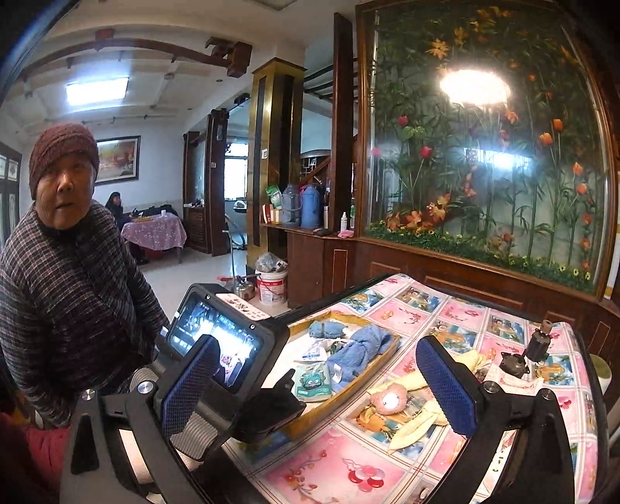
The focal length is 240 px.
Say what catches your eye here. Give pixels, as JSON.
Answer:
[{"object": "checked jacket", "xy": [69, 279]}]

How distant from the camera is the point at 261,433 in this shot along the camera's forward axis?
0.490 ft

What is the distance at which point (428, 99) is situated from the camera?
1172mm

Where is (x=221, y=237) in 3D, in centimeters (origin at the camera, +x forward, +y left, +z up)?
(384.5, 163.0, 50.4)

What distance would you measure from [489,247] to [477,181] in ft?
1.36

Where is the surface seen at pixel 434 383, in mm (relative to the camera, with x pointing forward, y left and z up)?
(86, -52, -51)

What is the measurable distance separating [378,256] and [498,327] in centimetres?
117.2

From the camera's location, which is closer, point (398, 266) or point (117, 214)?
point (398, 266)

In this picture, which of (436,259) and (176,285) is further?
(176,285)

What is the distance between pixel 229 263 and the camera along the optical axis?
343.5 centimetres

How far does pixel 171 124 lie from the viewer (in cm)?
383.2

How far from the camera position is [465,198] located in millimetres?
1222

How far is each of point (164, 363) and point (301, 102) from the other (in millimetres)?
2799

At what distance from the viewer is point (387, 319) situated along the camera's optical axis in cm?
60.0

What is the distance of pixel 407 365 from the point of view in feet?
1.39

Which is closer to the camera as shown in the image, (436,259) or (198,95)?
(436,259)

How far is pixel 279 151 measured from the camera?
2226 millimetres

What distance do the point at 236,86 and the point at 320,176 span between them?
208.6 centimetres
